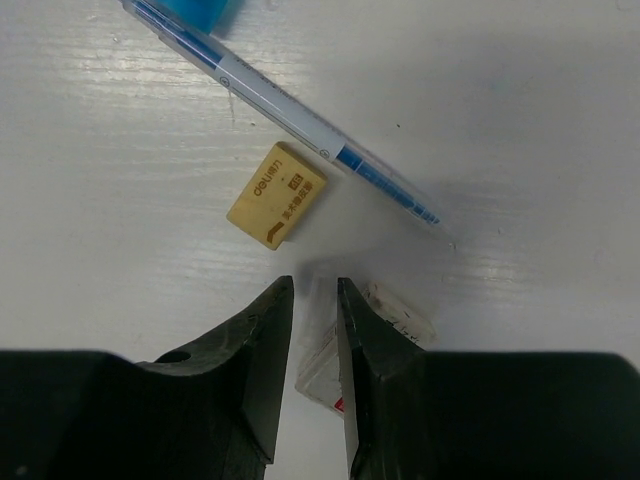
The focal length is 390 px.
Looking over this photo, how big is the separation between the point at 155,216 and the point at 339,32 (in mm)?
95

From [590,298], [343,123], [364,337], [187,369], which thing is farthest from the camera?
[590,298]

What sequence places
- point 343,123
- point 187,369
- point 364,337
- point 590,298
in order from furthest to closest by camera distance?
point 590,298 > point 343,123 > point 364,337 > point 187,369

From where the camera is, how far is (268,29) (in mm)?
128

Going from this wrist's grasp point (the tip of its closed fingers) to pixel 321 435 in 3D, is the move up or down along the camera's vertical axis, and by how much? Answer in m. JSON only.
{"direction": "down", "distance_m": 0.076}

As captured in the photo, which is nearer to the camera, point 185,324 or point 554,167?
point 554,167

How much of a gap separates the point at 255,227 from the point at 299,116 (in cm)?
4.1

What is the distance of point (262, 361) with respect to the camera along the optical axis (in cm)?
9.5

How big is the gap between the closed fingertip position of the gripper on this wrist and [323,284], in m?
0.01

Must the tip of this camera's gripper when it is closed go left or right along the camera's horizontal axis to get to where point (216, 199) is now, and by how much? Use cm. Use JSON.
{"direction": "left", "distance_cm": 3.6}

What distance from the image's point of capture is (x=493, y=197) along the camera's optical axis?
0.14 metres

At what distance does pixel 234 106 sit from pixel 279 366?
0.292 feet

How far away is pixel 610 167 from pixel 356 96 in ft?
0.31

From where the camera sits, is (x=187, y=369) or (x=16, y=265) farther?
(x=16, y=265)

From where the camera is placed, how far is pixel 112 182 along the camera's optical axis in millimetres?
146

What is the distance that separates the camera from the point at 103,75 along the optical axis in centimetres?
13.4

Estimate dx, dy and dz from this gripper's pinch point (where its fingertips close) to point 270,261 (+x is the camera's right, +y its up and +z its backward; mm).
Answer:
(-17, 9, -7)

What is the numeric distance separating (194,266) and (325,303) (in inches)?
2.16

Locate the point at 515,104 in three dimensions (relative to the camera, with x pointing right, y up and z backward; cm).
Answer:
(6.4, 4.6, -13.4)

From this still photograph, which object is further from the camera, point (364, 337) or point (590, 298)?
point (590, 298)

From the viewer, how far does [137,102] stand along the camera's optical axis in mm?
136

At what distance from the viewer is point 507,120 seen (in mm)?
136

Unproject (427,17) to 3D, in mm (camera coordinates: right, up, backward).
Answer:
(32, 71, -126)

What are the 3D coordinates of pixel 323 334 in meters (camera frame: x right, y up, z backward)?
(-0.002, -0.041, -0.167)

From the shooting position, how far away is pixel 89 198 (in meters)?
0.15

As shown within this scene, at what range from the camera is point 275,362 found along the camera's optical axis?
0.382 feet

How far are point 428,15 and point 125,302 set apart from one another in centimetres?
15.8
